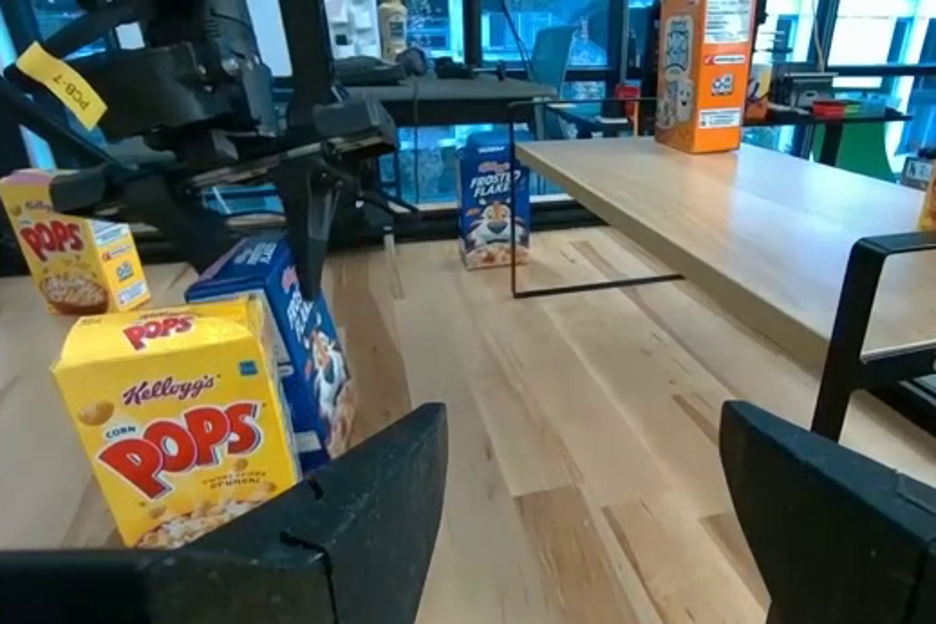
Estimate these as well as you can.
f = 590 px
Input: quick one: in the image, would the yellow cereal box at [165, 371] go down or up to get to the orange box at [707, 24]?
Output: Up.
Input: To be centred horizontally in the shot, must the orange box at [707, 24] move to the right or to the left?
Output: Left.
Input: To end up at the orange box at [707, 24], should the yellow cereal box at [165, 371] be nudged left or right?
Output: Right.
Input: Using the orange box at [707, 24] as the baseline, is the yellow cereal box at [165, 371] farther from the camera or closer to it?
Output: Closer.
